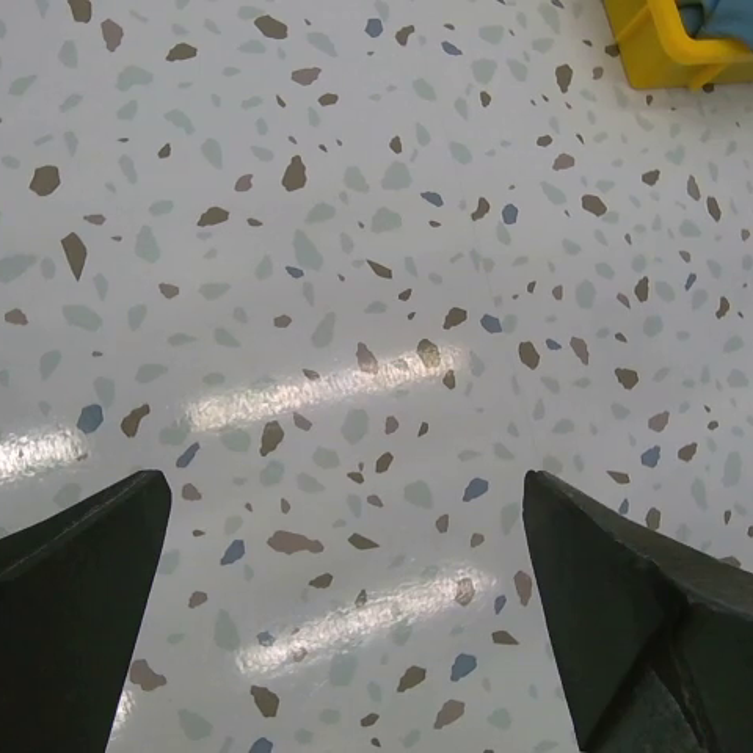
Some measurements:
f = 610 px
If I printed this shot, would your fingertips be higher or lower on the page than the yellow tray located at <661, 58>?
lower
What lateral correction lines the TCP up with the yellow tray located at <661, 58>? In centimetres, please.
right: 21.6 cm
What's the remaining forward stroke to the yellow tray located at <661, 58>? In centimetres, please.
about 38.4 cm
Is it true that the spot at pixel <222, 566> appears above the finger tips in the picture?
no
